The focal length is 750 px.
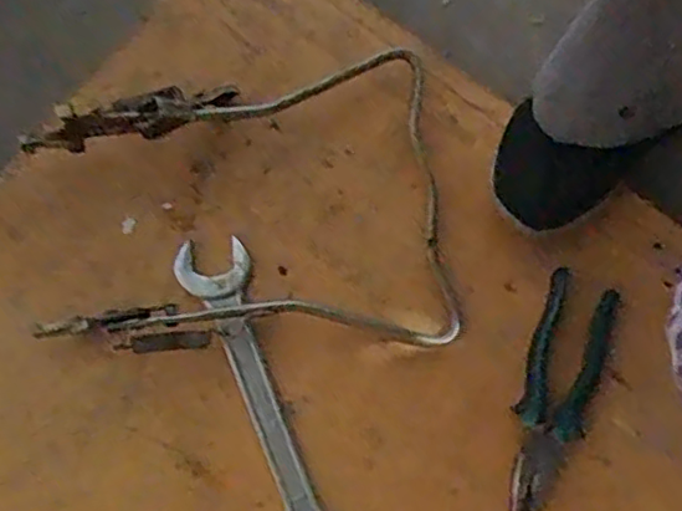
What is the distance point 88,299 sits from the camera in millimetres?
642

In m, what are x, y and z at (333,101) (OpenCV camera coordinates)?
(-0.006, -0.131, 0.640)

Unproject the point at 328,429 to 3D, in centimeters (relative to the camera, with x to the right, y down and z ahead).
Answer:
(-1.0, 14.1, 60.4)

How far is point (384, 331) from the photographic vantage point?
0.616 metres

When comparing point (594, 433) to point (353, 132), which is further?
point (353, 132)

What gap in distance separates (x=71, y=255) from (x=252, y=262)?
15.4 centimetres

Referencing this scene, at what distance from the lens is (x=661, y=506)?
1.881 feet

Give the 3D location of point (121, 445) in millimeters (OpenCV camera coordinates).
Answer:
(-177, 153, 602)

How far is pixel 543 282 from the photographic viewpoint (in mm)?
618

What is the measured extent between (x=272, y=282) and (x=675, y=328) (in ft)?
1.324

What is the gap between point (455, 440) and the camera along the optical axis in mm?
601

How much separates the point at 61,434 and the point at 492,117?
45.7cm

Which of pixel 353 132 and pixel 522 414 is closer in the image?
pixel 522 414

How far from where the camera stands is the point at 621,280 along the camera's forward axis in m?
0.624

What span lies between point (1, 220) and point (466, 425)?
1.393 feet

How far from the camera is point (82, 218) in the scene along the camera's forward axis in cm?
63.5

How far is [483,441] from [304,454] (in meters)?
0.144

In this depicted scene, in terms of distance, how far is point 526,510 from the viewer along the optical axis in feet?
1.900

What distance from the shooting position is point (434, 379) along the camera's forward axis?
61.0cm
